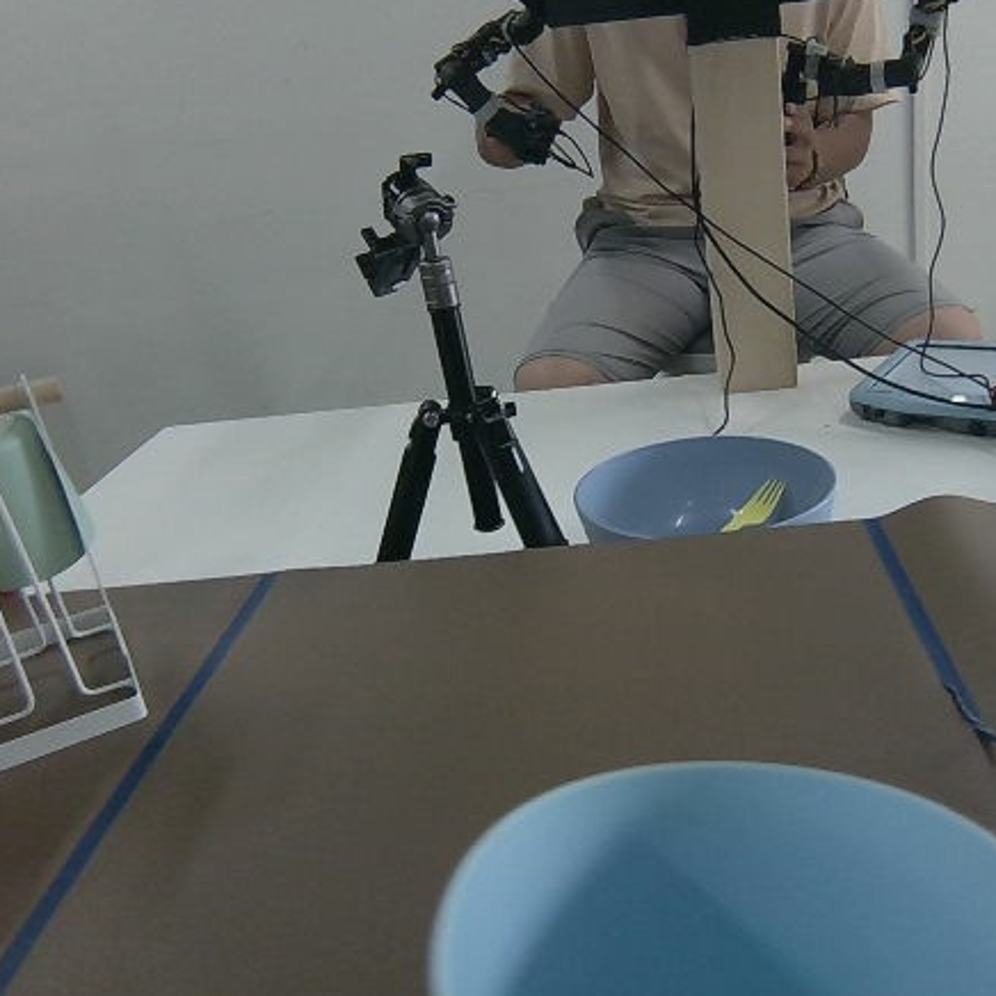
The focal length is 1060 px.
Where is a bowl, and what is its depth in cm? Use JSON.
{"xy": [668, 490], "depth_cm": 86.5}
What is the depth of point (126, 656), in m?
0.60
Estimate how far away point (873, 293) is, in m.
1.47
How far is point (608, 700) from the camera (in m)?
0.54
